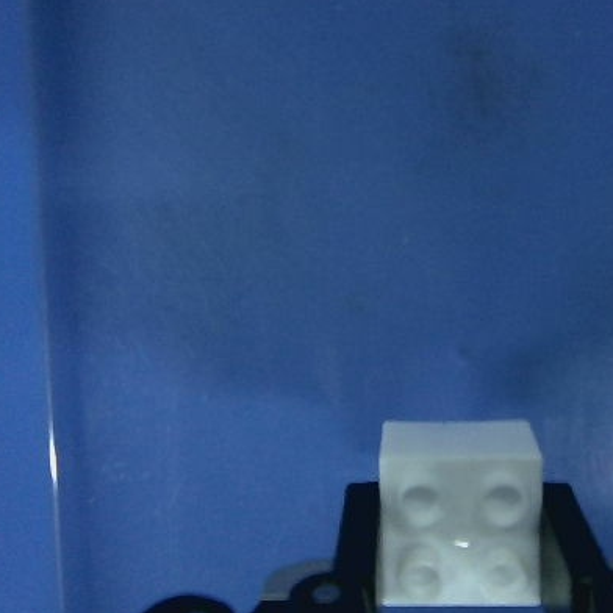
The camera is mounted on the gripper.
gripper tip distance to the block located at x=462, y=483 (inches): 0.9
